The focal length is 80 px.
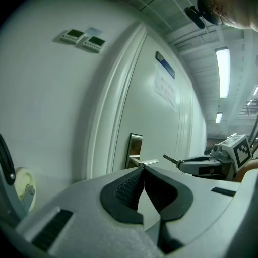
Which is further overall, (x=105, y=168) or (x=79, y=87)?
(x=105, y=168)

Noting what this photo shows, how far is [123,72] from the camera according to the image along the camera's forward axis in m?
0.29

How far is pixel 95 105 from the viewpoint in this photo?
0.26m

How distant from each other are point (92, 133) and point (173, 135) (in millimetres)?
603

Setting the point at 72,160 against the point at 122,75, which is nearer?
the point at 72,160

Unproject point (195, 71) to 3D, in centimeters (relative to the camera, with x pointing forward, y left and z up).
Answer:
(94.1, -126.3, 116.5)

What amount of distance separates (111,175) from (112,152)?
22.4cm

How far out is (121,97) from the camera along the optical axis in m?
0.31

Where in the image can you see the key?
(170, 159)

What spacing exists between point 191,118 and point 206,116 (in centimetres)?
282.2

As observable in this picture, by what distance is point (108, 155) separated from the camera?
287 mm

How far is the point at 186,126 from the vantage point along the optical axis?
74.3 centimetres

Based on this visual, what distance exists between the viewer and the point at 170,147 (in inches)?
21.77

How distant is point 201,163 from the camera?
0.12m

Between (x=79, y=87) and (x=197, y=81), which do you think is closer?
(x=79, y=87)

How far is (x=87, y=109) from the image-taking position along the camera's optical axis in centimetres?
24.5

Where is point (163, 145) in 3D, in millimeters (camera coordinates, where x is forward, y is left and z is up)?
(492, -239, -116)

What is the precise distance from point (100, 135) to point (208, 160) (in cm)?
33.6
